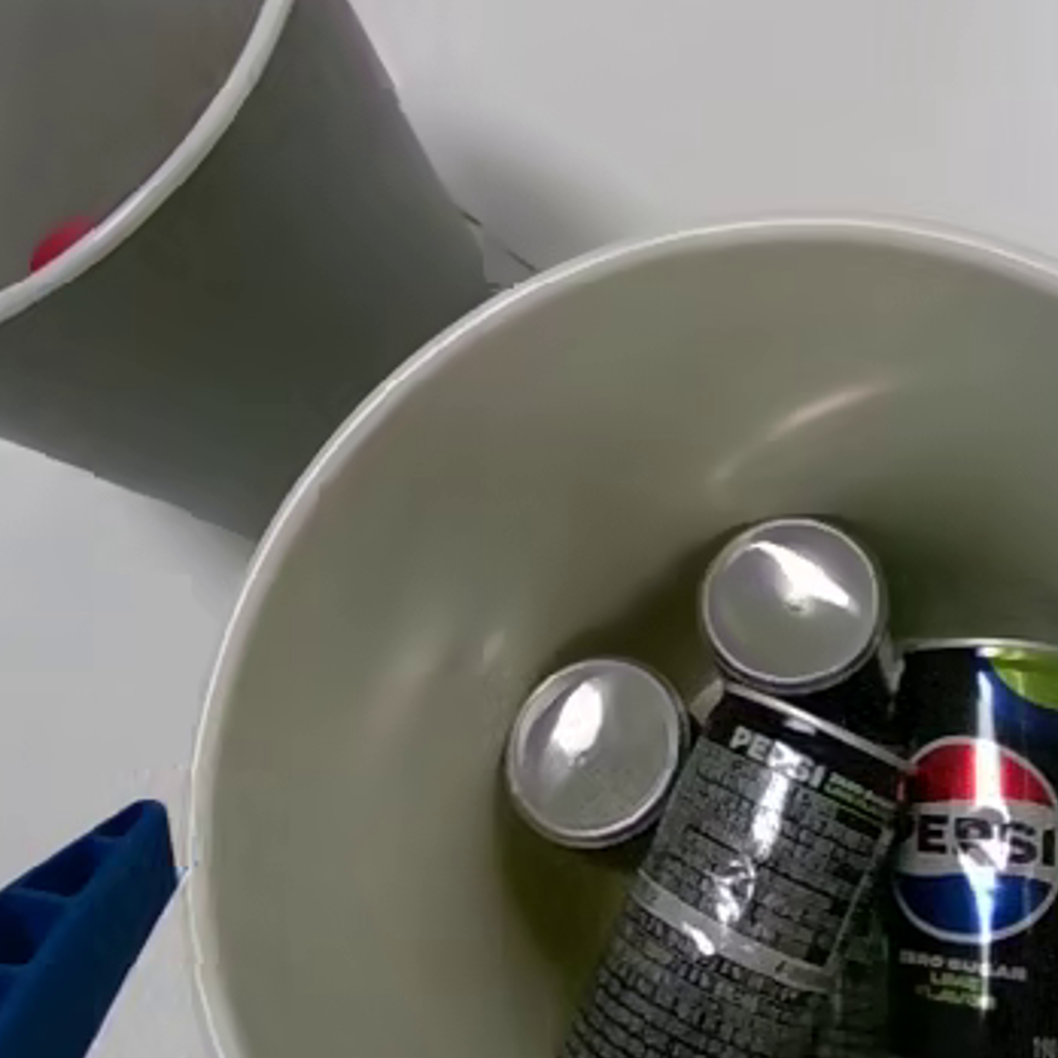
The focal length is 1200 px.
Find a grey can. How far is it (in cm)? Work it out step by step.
Location: (597, 749)
Edges: (555, 844), (631, 661)
Size in pixels = sqrt((631 - 555)**2 + (844 - 661)**2) = 198 px
Physical size ~ 5.2 cm
Depth = focal length * physical size / size in pixels = 1200 * 5.2 / 198 = 31.5 cm
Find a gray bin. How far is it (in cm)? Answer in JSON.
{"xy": [177, 262], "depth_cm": 30.5}
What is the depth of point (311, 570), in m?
0.245
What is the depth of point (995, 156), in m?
0.481
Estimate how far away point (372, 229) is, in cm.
37.1
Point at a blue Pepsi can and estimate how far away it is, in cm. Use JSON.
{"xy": [992, 907], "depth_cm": 27.5}
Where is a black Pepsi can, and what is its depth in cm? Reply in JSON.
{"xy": [734, 937], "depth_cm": 26.3}
